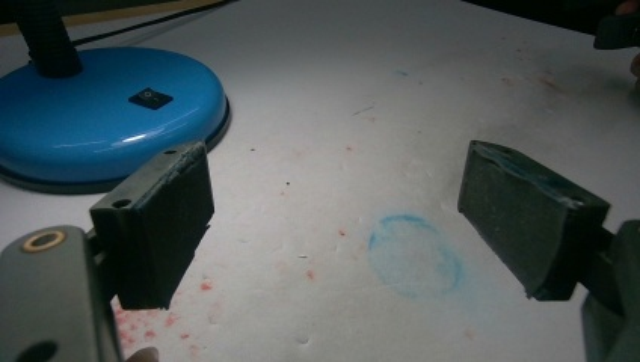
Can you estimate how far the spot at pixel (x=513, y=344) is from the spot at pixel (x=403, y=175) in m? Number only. 0.105
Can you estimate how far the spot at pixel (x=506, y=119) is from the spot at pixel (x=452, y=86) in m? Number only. 0.061
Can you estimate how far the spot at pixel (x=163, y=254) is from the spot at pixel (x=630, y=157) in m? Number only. 0.318
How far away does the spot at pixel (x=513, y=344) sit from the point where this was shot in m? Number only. 0.134
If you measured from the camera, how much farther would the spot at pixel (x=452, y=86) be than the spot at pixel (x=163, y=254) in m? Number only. 0.233
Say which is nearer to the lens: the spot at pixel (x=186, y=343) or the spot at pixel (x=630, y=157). spot at pixel (x=186, y=343)
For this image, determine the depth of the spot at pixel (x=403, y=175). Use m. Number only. 0.206
